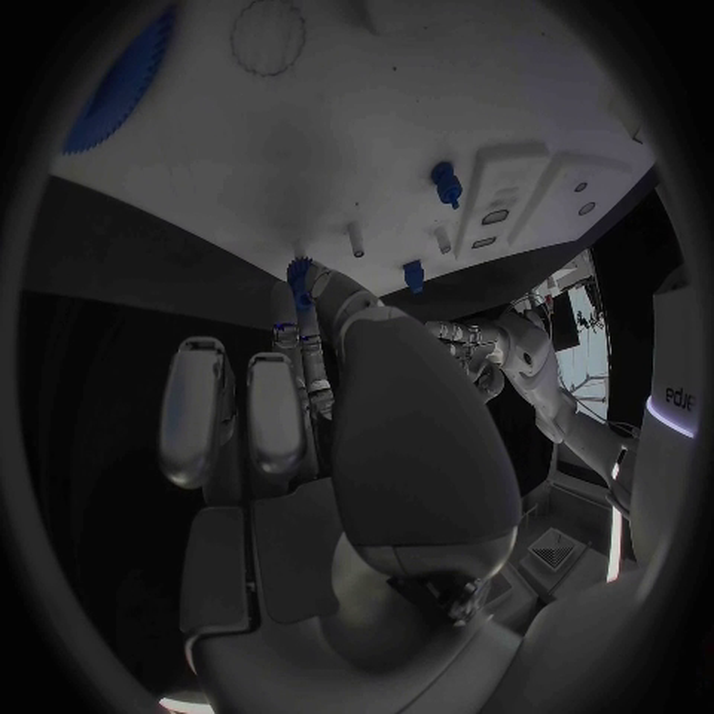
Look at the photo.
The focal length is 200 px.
Query: Work out how far the spot at pixel x=461, y=265 is from the camera's viewpoint.
a. 13.9 in
b. 8.8 in
c. 34.8 in
d. 22.0 in
Result: b
Query: Work out how far the spot at pixel x=375, y=174 is from the camera's viewpoint.
a. 2.5 in
b. 5.2 in
c. 3.6 in
Result: c
Query: Work out how far the spot at pixel x=265, y=195 is from the camera's viewpoint.
a. 3.3 in
b. 7.3 in
Result: a
Query: Work out how far the spot at pixel x=507, y=269 is from the camera's viewpoint.
a. 22.4 in
b. 15.2 in
c. 10.2 in
Result: c
